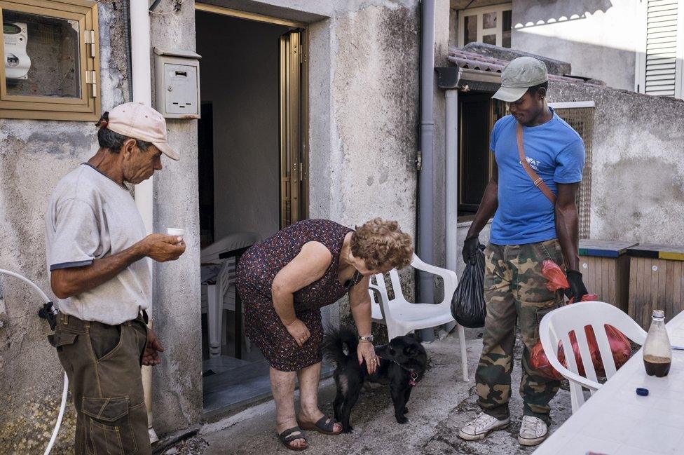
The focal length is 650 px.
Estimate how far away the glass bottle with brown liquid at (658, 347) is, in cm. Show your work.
Edge pixels: (654, 309), (658, 377)
Actual size: about 24.1 cm
Size in pixels = sqrt((658 - 654)^2 + (377 - 309)^2) = 68 px
Distance from the camera = focal length * actual size / size in pixels = 650 * 24.1 / 68 = 230.4 cm
